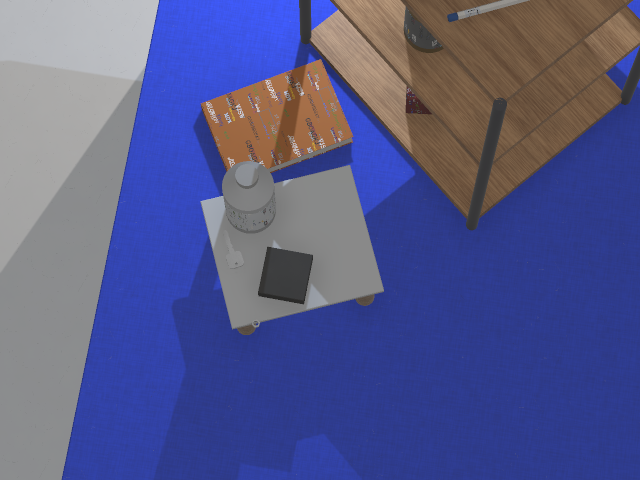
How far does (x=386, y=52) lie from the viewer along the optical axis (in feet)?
8.997

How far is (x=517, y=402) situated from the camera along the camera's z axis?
2.883 meters

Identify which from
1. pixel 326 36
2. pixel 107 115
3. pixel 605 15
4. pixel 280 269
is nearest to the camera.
pixel 605 15

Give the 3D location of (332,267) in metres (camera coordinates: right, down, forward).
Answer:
(0.017, 0.038, 2.850)

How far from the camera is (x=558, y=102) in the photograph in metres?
2.722

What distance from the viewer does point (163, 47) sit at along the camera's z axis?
9.930ft

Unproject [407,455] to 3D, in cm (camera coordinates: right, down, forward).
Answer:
(12.0, 29.6, 286.3)

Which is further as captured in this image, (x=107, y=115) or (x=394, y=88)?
(x=107, y=115)

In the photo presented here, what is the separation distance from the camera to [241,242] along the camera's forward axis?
2861 millimetres

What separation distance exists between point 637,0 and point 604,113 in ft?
0.620

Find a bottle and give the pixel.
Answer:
[249, 197]

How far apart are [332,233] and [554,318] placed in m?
0.336

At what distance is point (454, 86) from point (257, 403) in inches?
20.64

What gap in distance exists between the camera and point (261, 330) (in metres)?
2.912

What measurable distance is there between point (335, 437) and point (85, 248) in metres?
1.169

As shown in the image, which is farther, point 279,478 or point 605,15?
point 279,478

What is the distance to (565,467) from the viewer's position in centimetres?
285.8

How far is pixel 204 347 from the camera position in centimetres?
290.6
